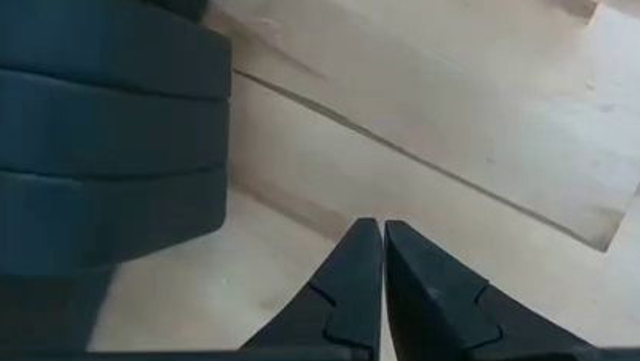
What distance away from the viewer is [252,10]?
21.2 cm

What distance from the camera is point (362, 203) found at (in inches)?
8.09

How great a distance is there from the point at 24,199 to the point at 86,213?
14 mm

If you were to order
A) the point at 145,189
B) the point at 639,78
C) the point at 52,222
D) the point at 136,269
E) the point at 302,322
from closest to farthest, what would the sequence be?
1. the point at 302,322
2. the point at 52,222
3. the point at 145,189
4. the point at 639,78
5. the point at 136,269

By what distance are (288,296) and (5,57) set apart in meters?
0.133

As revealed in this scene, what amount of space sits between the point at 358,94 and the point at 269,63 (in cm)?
3.9

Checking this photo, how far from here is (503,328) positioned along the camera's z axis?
6.3 centimetres

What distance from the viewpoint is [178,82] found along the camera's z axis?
156 mm

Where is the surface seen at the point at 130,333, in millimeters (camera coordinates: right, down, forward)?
(-79, 64, 220)

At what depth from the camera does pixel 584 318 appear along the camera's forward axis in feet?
0.635

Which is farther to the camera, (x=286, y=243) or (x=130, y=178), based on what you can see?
(x=286, y=243)

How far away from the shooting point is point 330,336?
2.46 inches

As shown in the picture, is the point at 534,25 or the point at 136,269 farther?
the point at 136,269

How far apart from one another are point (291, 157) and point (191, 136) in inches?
2.07

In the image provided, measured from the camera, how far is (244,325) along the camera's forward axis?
0.698 ft

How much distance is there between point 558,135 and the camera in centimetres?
19.4

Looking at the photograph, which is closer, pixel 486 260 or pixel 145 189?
pixel 145 189

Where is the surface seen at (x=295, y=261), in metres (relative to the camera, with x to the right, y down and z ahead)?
(-0.010, 0.033, 0.209)

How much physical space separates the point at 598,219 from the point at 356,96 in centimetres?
10.6

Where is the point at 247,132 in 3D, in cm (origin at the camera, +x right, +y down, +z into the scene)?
(-3.0, -2.0, 21.2)

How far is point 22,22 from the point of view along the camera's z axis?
118 millimetres

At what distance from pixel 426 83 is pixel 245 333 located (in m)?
0.125

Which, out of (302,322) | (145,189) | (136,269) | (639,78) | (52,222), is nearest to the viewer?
(302,322)
